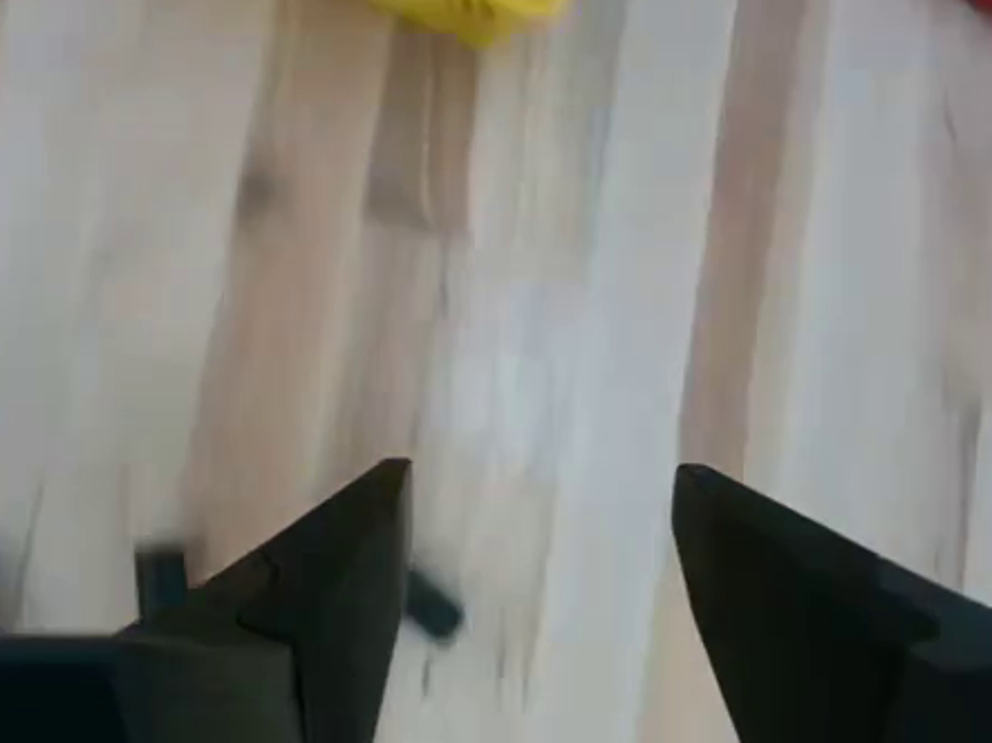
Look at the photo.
What's the approach-axis offset to the yellow basket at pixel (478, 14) from the fingertips, in meters? Roughly is fine. Answer: 0.17 m
In this wrist-cam shot, is the yellow basket on the left or the right side of the fingers? Answer: left
vertical distance from gripper axis to the yellow basket (tool frame), in meters? Roughly is fine. Answer: 0.08 m up
